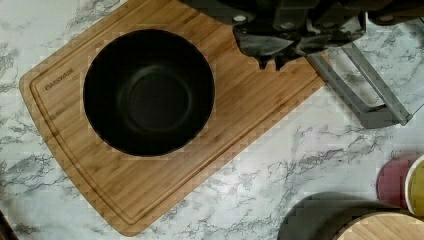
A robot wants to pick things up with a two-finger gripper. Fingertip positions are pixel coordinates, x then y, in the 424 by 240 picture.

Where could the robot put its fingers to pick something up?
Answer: [[183, 82], [216, 68]]

